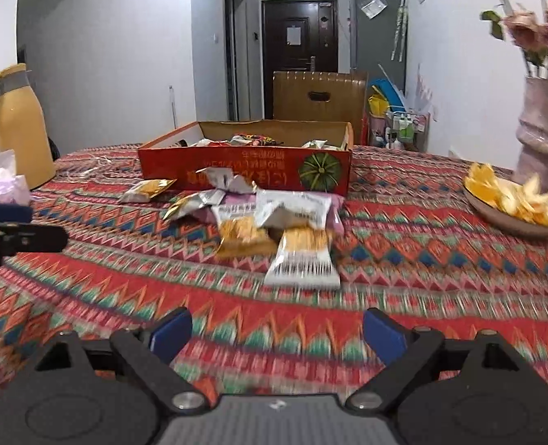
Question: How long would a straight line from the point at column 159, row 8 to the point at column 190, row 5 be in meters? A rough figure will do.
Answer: 0.3 metres

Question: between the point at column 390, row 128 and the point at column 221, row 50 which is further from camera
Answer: the point at column 221, row 50

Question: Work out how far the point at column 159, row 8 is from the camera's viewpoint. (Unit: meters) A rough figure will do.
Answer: 2.3 metres

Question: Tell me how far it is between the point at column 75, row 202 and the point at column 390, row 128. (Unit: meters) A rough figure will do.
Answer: 2.0 metres

